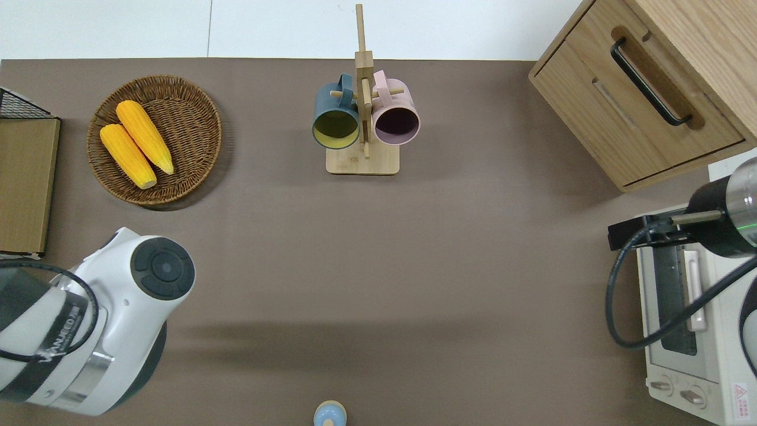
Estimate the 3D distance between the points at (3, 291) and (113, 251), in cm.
9.3
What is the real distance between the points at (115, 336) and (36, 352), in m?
0.057
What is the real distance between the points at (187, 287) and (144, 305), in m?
0.044
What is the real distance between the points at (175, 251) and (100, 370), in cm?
12.6
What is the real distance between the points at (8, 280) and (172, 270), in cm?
12.7
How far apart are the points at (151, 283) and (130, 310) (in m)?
0.030
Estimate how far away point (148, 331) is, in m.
0.408
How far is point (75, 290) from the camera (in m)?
0.454
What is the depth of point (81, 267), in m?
0.469
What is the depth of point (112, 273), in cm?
40.3
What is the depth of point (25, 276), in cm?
36.6
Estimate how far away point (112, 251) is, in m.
0.424
